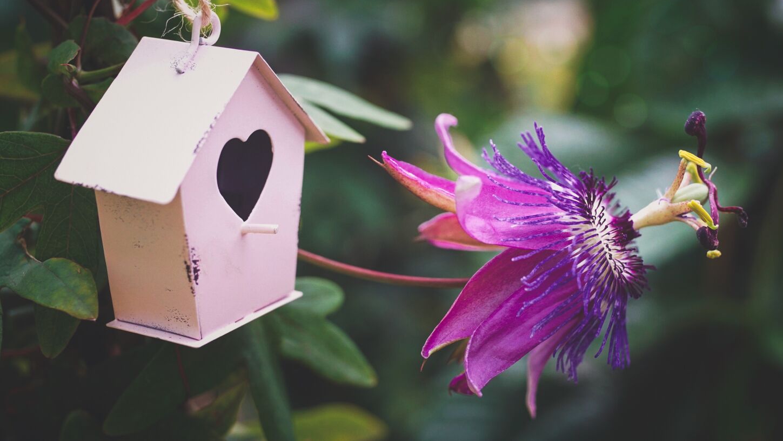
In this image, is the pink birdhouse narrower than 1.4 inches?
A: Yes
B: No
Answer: B
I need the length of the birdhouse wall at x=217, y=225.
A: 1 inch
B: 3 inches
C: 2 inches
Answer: B
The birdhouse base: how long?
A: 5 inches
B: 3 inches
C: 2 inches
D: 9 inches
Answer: C
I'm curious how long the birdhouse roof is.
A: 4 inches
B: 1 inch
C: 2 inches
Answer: C
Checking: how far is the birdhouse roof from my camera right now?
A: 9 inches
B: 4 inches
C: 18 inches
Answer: A
